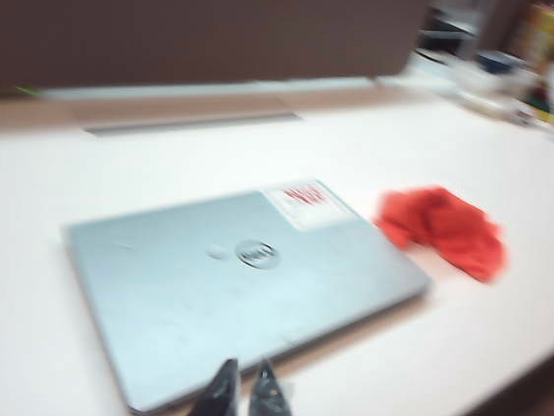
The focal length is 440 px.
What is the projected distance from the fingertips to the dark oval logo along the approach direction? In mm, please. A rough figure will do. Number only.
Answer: 316
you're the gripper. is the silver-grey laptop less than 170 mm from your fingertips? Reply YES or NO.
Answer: NO.
